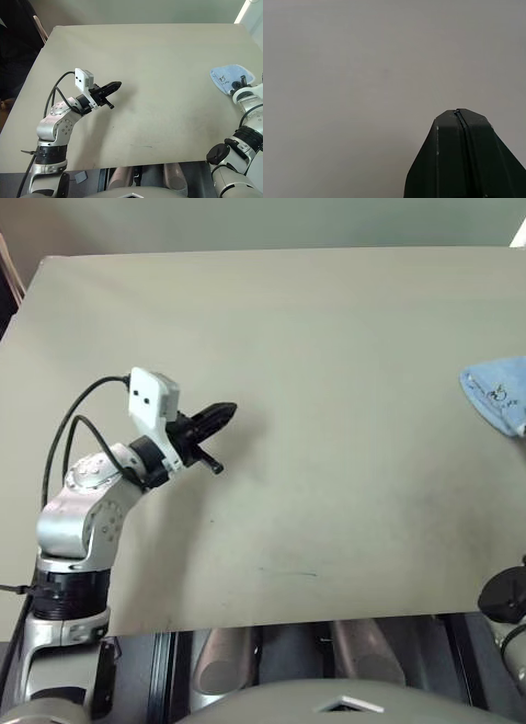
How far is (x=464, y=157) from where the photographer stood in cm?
6.5

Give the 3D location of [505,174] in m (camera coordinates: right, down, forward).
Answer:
(0.026, 0.018, 0.060)

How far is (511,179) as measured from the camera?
0.195 feet

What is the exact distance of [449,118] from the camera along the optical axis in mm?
80

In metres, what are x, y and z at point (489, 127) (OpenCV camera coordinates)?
(0.026, 0.008, 0.072)

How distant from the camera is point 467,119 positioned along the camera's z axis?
77mm

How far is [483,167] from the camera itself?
0.060 meters

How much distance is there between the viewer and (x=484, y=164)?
6.1 centimetres

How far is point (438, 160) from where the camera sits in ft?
0.206

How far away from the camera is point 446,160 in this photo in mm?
63

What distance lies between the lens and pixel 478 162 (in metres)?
0.061
